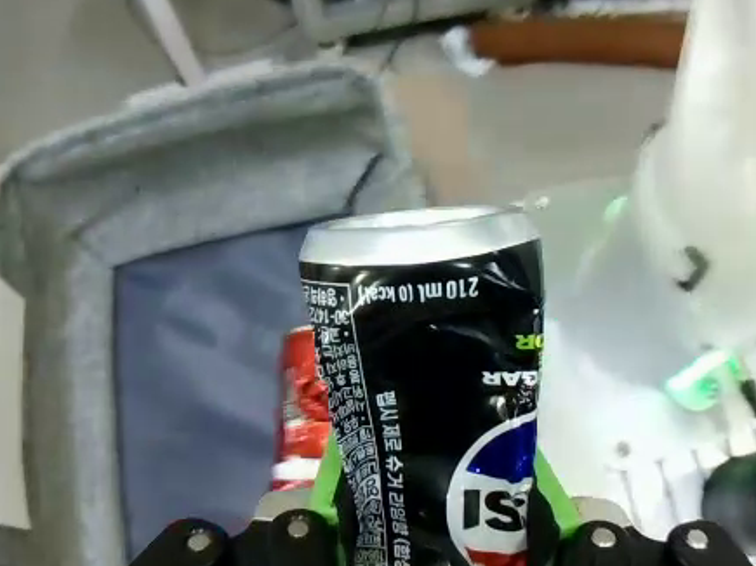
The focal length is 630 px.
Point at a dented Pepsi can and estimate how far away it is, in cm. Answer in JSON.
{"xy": [424, 297], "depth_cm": 11.0}
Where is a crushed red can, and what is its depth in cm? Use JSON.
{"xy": [305, 414], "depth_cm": 28.5}
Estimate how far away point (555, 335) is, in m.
0.470
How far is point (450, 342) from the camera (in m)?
0.112
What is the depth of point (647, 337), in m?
0.415
